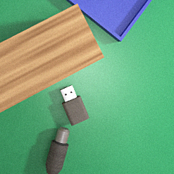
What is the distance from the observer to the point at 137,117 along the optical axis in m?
0.278

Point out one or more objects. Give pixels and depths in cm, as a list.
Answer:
- plug (73, 106): 25.6 cm
- block (22, 65): 19.4 cm

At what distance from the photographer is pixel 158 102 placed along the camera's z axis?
0.919 feet

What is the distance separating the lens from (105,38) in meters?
0.265

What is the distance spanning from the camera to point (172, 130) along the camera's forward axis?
286mm

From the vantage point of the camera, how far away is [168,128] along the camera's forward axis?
28.5 cm

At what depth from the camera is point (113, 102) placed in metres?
0.273
